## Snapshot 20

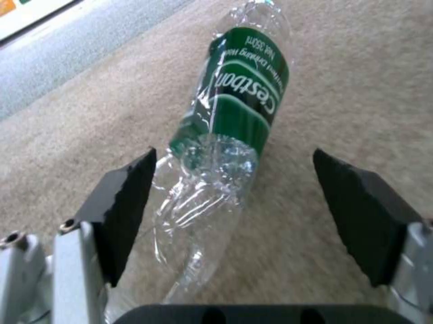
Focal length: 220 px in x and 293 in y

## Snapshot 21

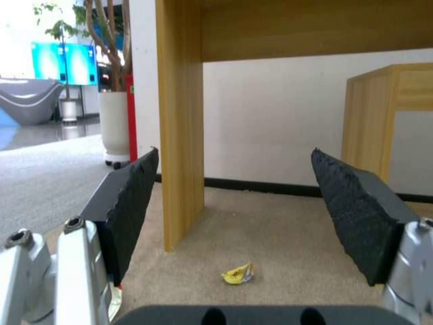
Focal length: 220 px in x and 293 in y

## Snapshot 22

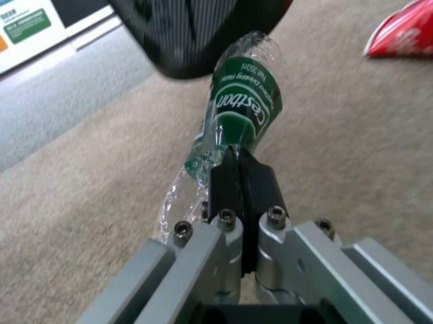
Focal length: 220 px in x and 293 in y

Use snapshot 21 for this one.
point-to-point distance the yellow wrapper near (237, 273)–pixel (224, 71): 97.5 cm
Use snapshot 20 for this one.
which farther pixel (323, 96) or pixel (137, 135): Pixel (137, 135)
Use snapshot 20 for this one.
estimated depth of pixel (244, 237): 12.9 cm
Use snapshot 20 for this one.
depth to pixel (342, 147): 14.3 cm
